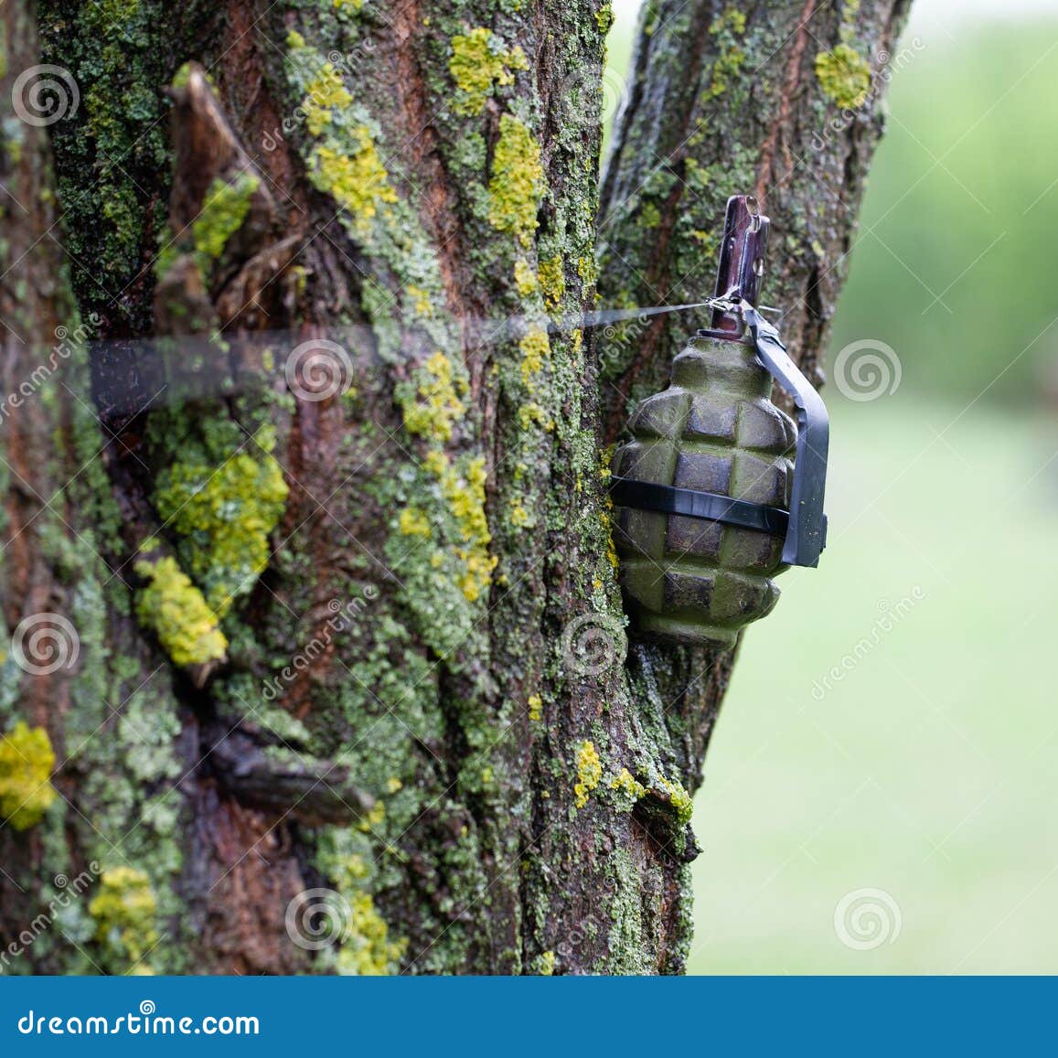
Taking depth into account, point (170, 672) and point (74, 655) are 23 millimetres apart.
The distance from the camera to point (74, 655) comes out to 467 millimetres.
The grenade safety lever lies at roughly 554 millimetres from the camera.
Point (562, 351) is at a depth of 535 millimetres.
